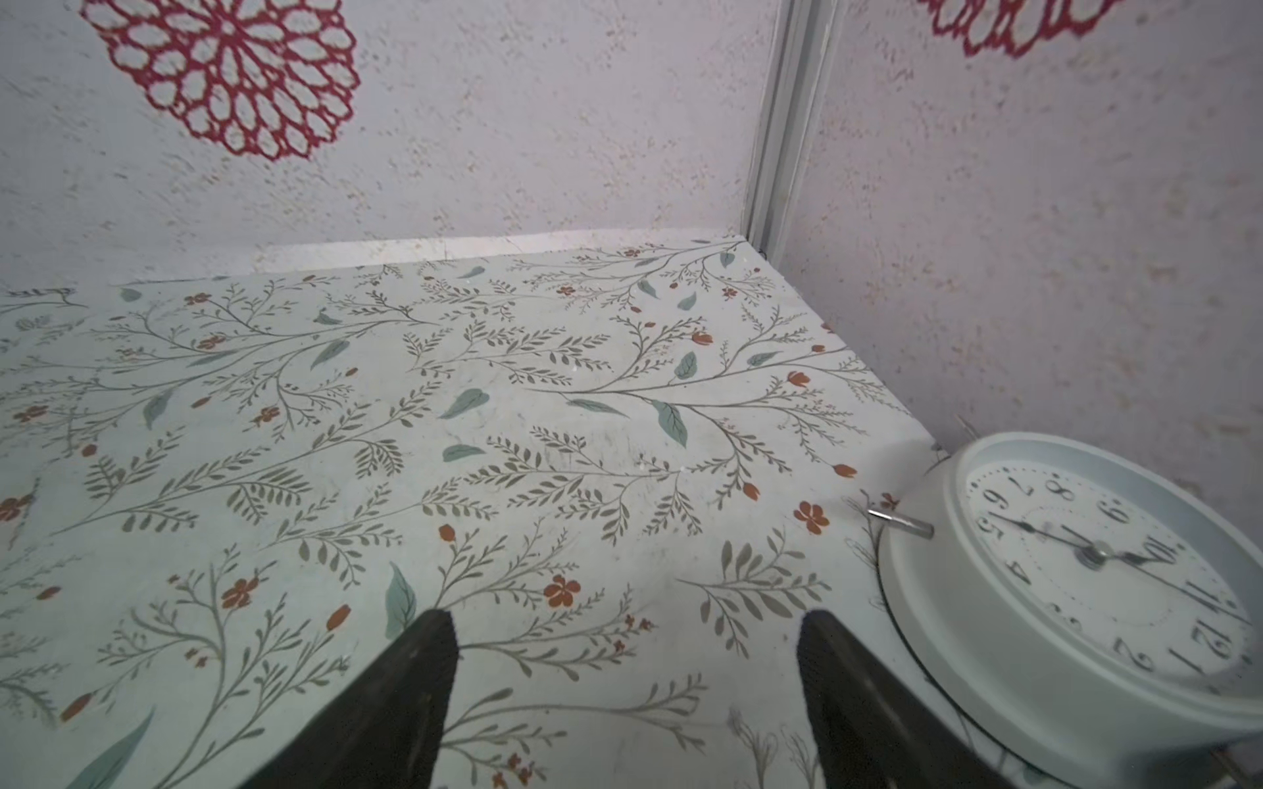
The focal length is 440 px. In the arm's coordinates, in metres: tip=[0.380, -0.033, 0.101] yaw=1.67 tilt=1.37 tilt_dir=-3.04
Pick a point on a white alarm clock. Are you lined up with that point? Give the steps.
White alarm clock: at (1094, 567)
Going straight down, the gripper lands at: (628, 768)
Gap right in the image ≈ 0.168 m
Gap up in the image ≈ 0.047 m
Image right, in the arm's axes = (cos(yaw), sin(yaw)) = (cos(1.67), sin(1.67)) = (-0.099, 0.995)
Image up, in the arm's axes = (-sin(yaw), cos(yaw)) = (-0.995, -0.099)
Move = gap right × image right + gap up × image up = 0.168 × (-0.099, 0.995) + 0.047 × (-0.995, -0.099) = (-0.063, 0.163) m
Goal = tip + move = (0.380, -0.033) + (-0.063, 0.163) = (0.317, 0.130) m
Length of the move = √((-0.063)² + 0.163²) = 0.175 m
Lined up (within 0.02 m)? 0.175 ≥ 0.02, so no
